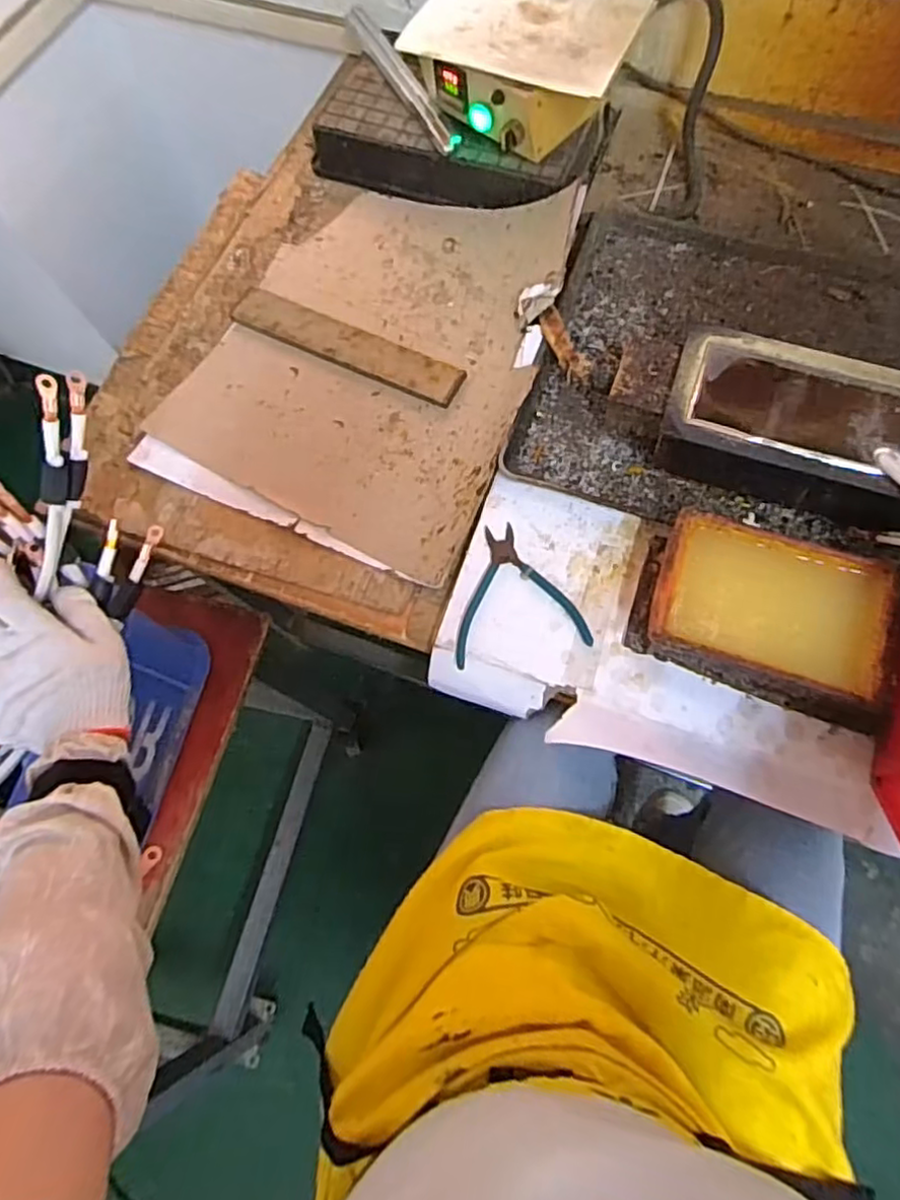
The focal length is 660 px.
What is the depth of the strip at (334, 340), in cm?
78.4
